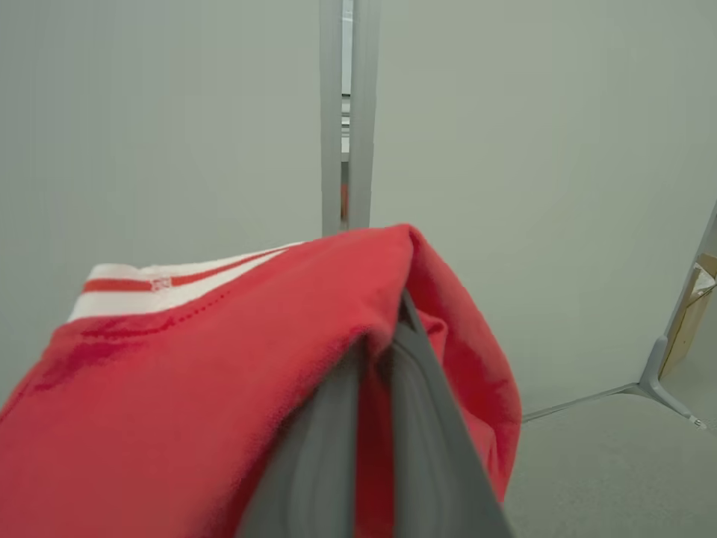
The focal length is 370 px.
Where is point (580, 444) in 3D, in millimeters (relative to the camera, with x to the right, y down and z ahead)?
(356, 282, 582)

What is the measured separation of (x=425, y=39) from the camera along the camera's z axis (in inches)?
20.54

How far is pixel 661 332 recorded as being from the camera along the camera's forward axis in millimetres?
996

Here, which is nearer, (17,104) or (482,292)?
(17,104)

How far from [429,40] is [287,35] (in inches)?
8.19

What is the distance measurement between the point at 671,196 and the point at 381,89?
738 millimetres

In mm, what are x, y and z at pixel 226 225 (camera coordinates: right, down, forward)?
(-195, -65, 539)

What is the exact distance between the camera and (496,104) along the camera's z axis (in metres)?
0.59

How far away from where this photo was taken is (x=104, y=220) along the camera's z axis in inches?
19.12

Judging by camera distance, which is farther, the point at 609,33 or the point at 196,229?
the point at 609,33

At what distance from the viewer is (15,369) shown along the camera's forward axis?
1.709ft

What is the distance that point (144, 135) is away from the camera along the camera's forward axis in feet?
1.52

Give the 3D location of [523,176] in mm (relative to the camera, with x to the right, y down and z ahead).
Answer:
(304, -170, 664)

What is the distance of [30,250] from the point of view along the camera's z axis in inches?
18.53

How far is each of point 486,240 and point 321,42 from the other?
0.44 m

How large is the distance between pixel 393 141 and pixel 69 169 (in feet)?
1.46

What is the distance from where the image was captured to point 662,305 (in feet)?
3.12

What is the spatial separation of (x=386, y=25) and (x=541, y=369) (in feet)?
2.67

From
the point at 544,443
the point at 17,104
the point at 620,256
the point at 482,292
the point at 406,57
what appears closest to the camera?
the point at 17,104

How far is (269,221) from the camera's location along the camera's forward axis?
0.56m

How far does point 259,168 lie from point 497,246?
0.46 m

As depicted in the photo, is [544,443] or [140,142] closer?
[140,142]

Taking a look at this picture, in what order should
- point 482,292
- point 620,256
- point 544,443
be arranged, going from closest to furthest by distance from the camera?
point 544,443, point 482,292, point 620,256
